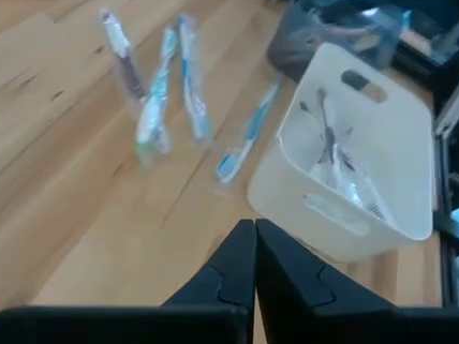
Width across the white tray, please. (in cm)
Roughly 16.3 centimeters
Can you tell how far the white tray is from the camera in cm?
Roughly 38.6 centimeters
